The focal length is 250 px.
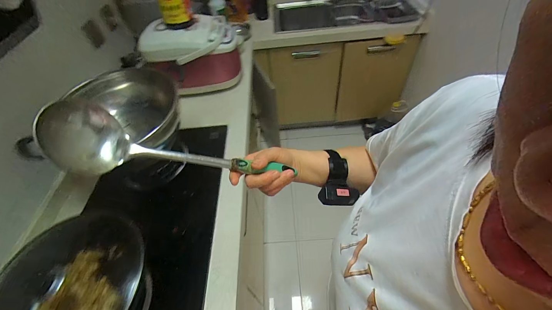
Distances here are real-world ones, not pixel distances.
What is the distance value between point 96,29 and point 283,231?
1387 mm

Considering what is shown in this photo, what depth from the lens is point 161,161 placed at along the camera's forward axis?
77.8cm

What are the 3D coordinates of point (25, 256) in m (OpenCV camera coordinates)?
(-0.511, 0.207, 0.505)

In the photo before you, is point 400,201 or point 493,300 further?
point 400,201

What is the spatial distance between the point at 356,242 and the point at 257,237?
1231mm

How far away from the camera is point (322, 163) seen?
1.486 ft

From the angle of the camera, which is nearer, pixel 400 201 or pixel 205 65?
pixel 400 201

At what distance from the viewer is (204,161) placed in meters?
0.37

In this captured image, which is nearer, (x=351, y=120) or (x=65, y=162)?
(x=65, y=162)

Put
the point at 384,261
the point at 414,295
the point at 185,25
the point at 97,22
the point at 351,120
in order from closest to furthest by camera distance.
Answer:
the point at 414,295
the point at 384,261
the point at 185,25
the point at 97,22
the point at 351,120

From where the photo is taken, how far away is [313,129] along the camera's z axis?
2.04 metres

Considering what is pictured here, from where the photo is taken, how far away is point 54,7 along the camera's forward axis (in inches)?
38.44

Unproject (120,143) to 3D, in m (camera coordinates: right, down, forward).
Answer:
(-0.208, -0.016, 0.331)

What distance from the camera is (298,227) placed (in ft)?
5.00

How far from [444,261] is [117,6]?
167.2cm

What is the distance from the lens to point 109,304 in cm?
52.2

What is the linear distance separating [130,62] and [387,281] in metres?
1.27

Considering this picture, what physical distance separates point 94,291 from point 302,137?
1678 millimetres

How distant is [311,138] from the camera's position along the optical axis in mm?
2050

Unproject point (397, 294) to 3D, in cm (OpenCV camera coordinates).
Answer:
(12.3, 14.0, 25.0)

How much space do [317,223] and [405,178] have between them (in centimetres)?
133.2

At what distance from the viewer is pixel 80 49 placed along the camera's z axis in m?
1.10

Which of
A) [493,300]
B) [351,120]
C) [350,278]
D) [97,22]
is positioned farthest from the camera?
[351,120]
